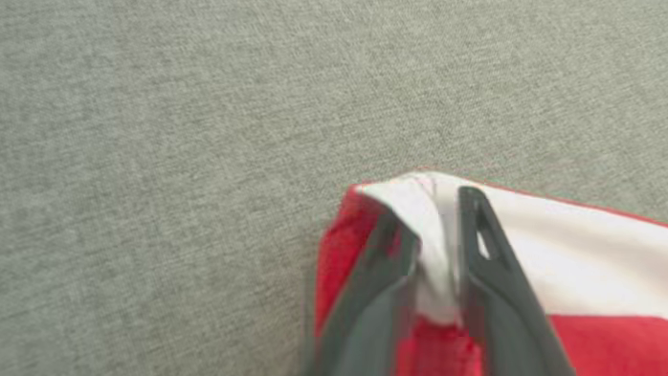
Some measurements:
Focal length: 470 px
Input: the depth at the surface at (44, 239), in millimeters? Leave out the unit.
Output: 117
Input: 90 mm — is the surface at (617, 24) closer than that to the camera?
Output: no
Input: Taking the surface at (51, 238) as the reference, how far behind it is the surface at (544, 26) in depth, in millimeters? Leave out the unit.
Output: 60
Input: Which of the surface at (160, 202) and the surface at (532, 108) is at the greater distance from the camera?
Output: surface at (532, 108)
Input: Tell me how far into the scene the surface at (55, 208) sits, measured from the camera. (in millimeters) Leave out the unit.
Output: 120
